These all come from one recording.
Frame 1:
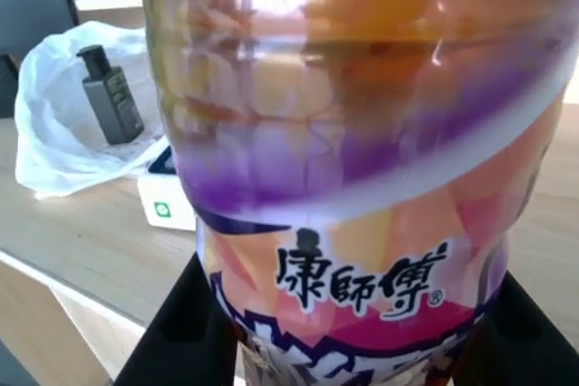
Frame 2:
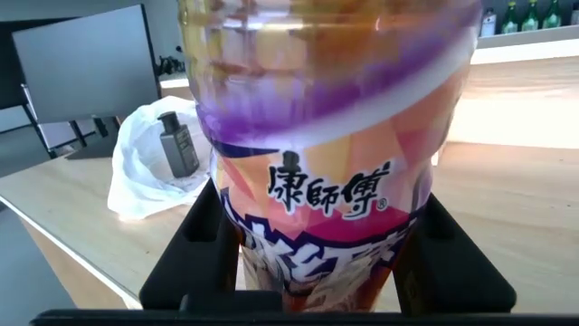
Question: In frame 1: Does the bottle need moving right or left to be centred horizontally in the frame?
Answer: right

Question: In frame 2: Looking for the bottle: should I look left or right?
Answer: left

